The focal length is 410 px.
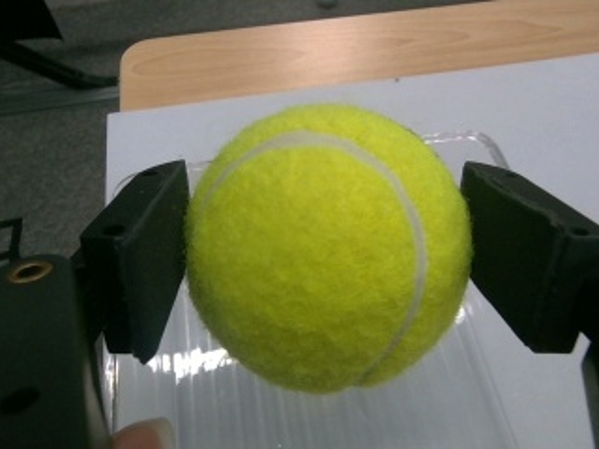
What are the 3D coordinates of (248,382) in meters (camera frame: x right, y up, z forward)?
(-0.024, -0.074, 0.188)

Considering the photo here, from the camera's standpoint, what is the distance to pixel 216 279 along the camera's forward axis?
9.0 centimetres

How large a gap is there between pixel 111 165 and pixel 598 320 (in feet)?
0.826

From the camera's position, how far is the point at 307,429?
18.1 cm

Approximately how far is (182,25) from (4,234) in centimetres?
83.5

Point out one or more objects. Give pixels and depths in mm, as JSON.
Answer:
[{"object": "yellow tennis ball", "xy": [326, 247], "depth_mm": 80}]

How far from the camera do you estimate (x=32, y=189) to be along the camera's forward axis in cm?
101.0

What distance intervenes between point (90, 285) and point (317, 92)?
237 millimetres

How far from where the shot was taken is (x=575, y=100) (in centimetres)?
28.8

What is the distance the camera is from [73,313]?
6.3 cm

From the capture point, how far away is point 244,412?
182mm

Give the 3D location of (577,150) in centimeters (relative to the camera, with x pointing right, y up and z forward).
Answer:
(18.3, 4.9, 26.6)

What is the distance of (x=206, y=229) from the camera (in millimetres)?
91

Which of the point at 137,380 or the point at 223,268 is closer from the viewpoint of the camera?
the point at 223,268

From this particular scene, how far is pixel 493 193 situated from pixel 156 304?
8.0 cm

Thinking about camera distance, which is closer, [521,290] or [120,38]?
[521,290]

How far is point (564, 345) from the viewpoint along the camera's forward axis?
83 millimetres

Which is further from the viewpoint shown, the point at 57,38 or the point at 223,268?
the point at 57,38
